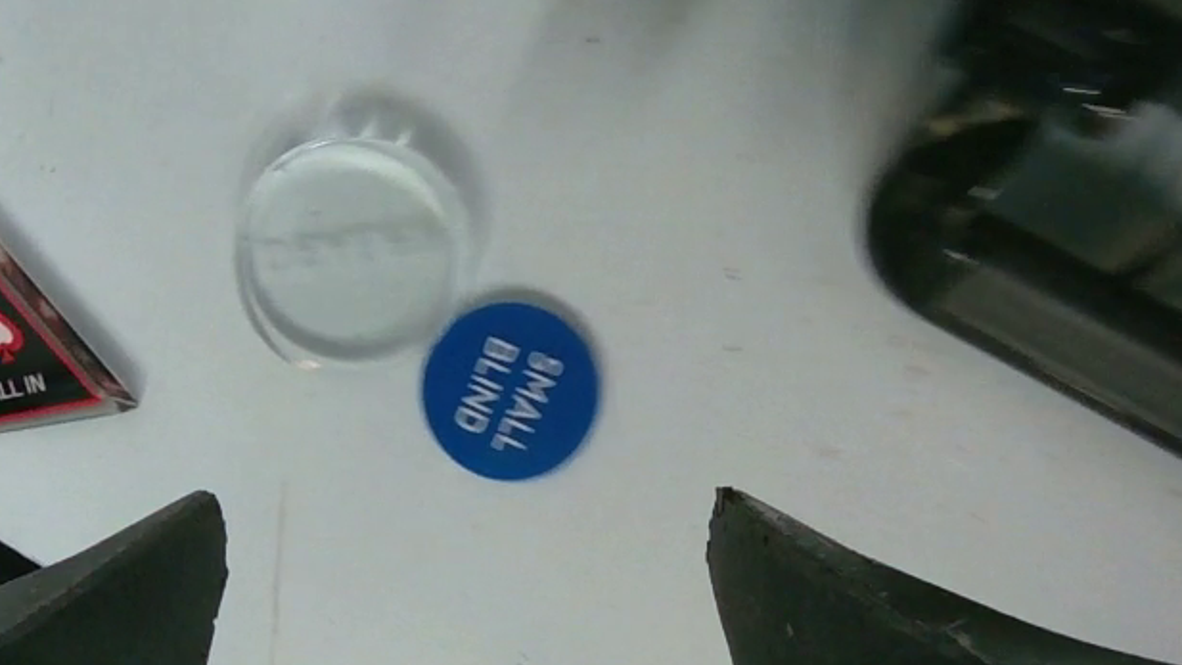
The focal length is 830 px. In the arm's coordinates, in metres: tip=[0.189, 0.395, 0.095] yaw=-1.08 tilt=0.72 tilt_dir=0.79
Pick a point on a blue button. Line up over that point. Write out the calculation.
Blue button: at (510, 376)
Spot straight below the gripper: (538, 423)
Gap right in the picture ≈ -0.008 m
Gap up in the picture ≈ 0.013 m
Picture right, in the arm's axes = (cos(yaw), sin(yaw)) = (cos(-1.08), sin(-1.08)) = (0.471, -0.882)
Picture up, in the arm's axes = (-sin(yaw), cos(yaw)) = (0.882, 0.471)
Move = gap right · picture right + gap up · picture up = -0.008 · (0.471, -0.882) + 0.013 · (0.882, 0.471) = (0.008, 0.013) m
Goal = tip + move = (0.189, 0.395) + (0.008, 0.013) = (0.197, 0.408) m
Distance to move = √(0.008² + 0.013²) = 0.015 m
Lined up before the move (within 0.02 m)? 0.015 < 0.02, so yes
